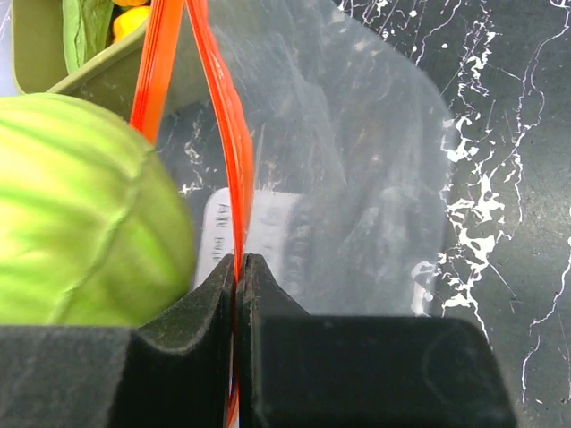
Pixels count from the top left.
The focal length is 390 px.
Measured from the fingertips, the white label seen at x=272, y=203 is 253 millimetres away.
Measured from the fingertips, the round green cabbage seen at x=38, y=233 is 83 millimetres away.
